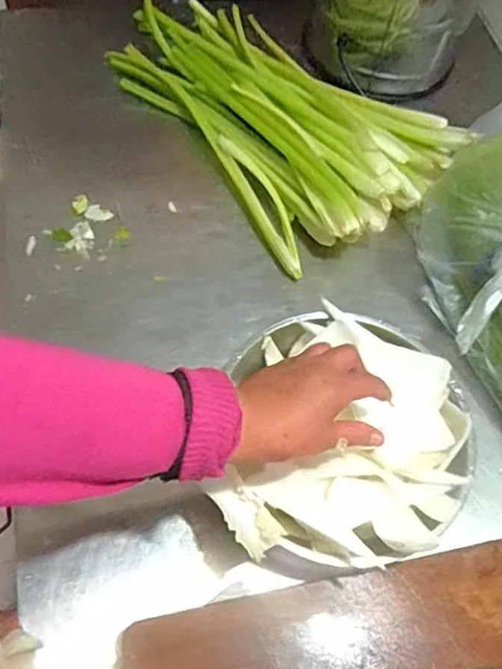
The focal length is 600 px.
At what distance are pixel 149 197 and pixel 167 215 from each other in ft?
0.120

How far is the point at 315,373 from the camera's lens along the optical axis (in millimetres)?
475

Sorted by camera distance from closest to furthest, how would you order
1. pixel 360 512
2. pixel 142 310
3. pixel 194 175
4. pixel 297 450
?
pixel 297 450
pixel 360 512
pixel 142 310
pixel 194 175

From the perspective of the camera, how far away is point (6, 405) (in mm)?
323

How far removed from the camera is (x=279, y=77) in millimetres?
829

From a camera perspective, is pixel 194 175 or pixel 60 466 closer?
pixel 60 466

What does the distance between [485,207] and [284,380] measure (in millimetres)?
318

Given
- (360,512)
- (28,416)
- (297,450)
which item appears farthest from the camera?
(360,512)

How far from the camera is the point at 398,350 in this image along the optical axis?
60.0cm

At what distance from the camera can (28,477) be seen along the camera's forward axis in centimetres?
34.8

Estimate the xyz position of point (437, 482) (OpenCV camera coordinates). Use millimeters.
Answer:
(175, 138, 553)

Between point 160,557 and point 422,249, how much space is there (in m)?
0.443

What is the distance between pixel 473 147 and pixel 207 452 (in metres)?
0.550

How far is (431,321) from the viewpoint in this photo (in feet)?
2.453

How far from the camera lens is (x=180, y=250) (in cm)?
75.0

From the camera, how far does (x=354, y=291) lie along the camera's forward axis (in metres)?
0.744

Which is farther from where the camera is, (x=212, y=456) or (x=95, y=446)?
(x=212, y=456)

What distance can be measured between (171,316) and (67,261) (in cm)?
14.6

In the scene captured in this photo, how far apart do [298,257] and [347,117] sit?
0.202 m

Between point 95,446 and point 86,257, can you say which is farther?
point 86,257

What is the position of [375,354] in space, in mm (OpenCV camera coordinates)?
(123, 20, 590)

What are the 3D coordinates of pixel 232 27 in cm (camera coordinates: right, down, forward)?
(-2.7, -45.4, 89.5)

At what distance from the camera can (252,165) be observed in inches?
30.51
